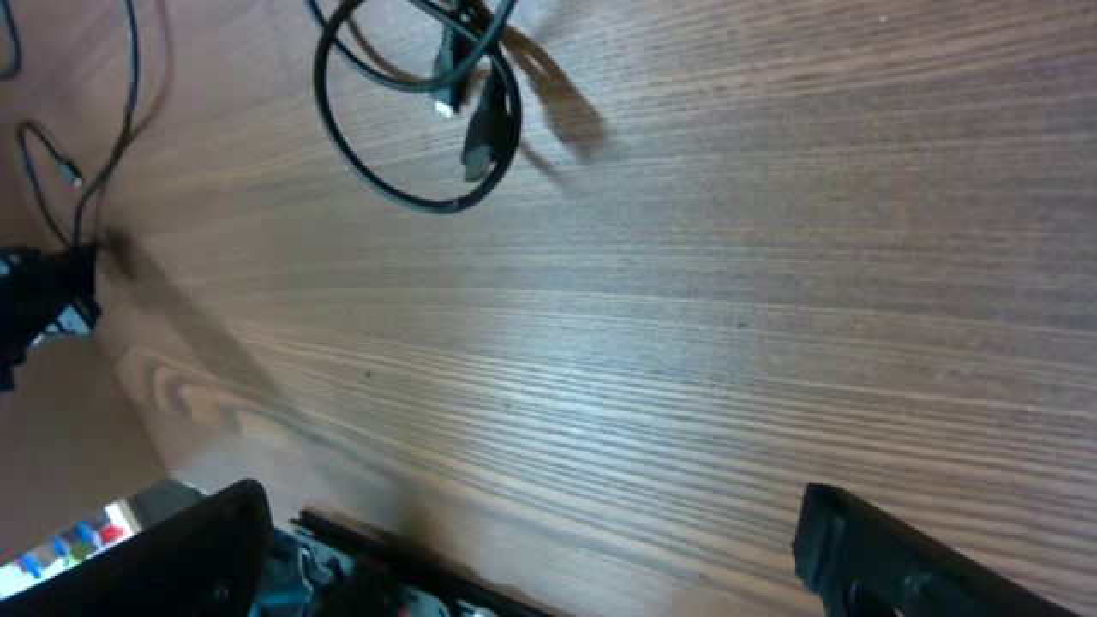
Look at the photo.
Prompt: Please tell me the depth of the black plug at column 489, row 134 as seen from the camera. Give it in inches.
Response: Approx. 9.0 in.

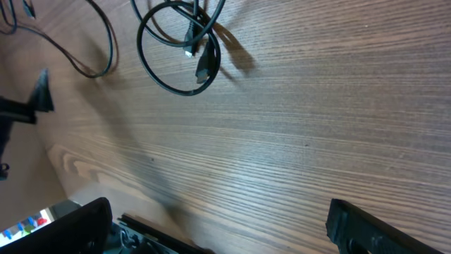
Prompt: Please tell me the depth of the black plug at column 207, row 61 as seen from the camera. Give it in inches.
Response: Approx. 9.4 in.

